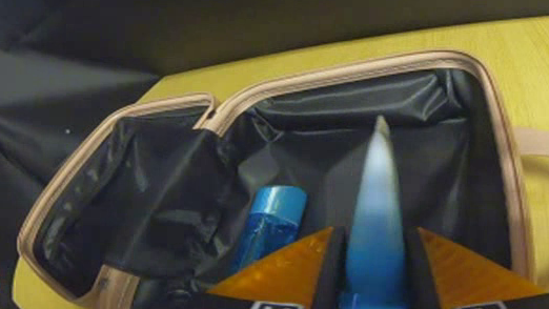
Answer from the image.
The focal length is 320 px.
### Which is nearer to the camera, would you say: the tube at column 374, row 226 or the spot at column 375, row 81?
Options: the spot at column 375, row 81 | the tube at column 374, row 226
the tube at column 374, row 226

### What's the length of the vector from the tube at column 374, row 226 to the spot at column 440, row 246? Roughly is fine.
3 centimeters

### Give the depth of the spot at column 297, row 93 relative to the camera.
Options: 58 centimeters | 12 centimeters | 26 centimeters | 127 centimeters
26 centimeters

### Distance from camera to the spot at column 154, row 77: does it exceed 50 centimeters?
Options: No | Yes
Yes

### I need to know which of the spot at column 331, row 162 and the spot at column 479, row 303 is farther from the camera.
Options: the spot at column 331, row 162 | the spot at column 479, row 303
the spot at column 331, row 162

